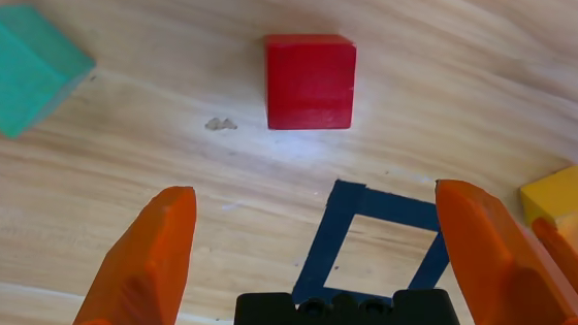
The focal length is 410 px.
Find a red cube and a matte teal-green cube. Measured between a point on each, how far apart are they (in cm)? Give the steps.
Red cube: pixel (311, 68), depth ≈ 18.2 cm
Matte teal-green cube: pixel (22, 66), depth ≈ 17.1 cm
Offset across the image ≈ 12.3 cm
Depth offset = 18.2 - 17.1 = 1.1 cm
Total distance = √(offset across the image² + depth offset²) = √(12.3² + 1.1²) = 12.3 cm
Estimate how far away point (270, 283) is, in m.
0.285
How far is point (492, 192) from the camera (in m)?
0.268
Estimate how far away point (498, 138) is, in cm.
25.1
